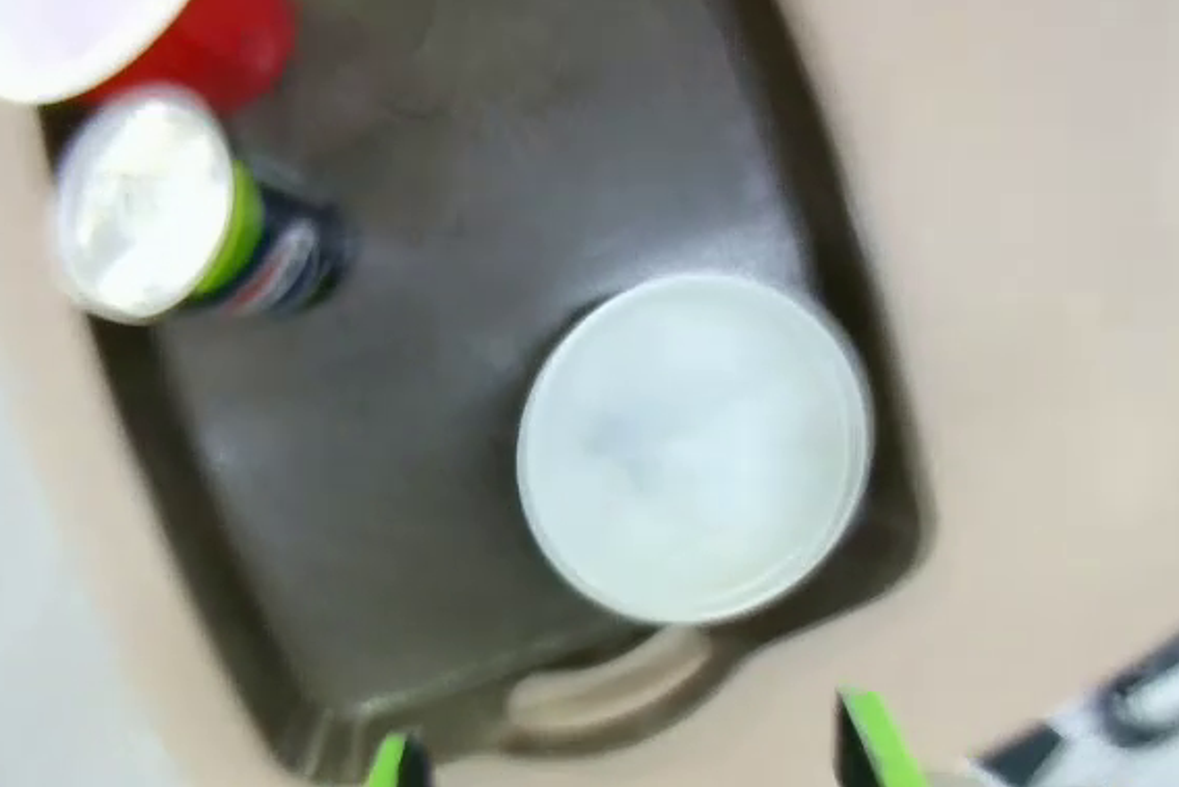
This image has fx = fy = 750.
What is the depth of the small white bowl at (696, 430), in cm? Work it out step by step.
Physical span ~ 13.6 cm
Edge pixels: (694, 275), (694, 621)
Span in the image = 621 - 275 = 346 px
Depth = focal length * physical span / span in the image = 750 * 13.6 / 346 = 29.5 cm
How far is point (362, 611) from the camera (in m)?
0.285
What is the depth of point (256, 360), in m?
0.263
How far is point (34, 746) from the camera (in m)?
0.286
